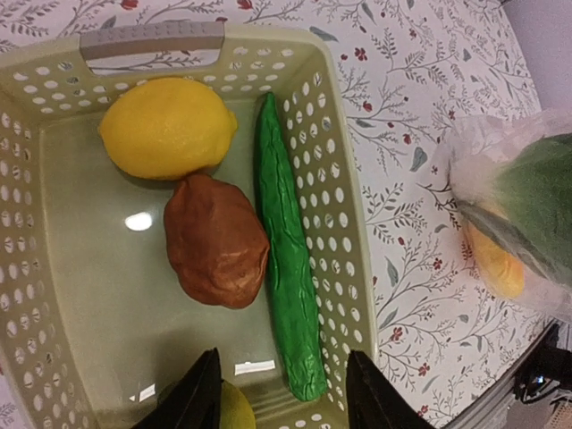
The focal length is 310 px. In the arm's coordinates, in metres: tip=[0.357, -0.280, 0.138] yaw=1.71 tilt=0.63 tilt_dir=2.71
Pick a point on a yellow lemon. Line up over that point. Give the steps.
Yellow lemon: pixel (237, 415)
Where the gripper would land: (230, 307)
Error right in the image ≈ 0.000 m
Error up in the image ≈ -0.072 m
Image right, in the arm's axes = (cos(yaw), sin(yaw)) = (cos(1.71), sin(1.71)) = (-0.139, 0.990)
Image up, in the arm's axes = (-sin(yaw), cos(yaw)) = (-0.990, -0.139)
Move = error right × image right + error up × image up = 0.000 × (-0.139, 0.990) + (-0.072) × (-0.990, -0.139) = (0.071, 0.010) m
Target = tip + move = (0.357, -0.280) + (0.071, 0.010) = (0.428, -0.270) m
Length of the move = √(0.071² + 0.010²) = 0.072 m
Lined up before the move (within 0.02 m)? 0.072 ≥ 0.02, so no
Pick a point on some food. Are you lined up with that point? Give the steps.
Food: pixel (170, 129)
Where the gripper would land: (230, 307)
Error right in the image ≈ -0.037 m
Error up in the image ≈ 0.102 m
Image right, in the arm's axes = (cos(yaw), sin(yaw)) = (cos(1.71), sin(1.71)) = (-0.139, 0.990)
Image up, in the arm's axes = (-sin(yaw), cos(yaw)) = (-0.990, -0.139)
Move = error right × image right + error up × image up = -0.037 × (-0.139, 0.990) + 0.102 × (-0.990, -0.139) = (-0.096, -0.051) m
Target = tip + move = (0.357, -0.280) + (-0.096, -0.051) = (0.261, -0.331) m
Length of the move = √((-0.096)² + (-0.051)²) = 0.109 m
Lined up (within 0.02 m)? 0.109 ≥ 0.02, so no
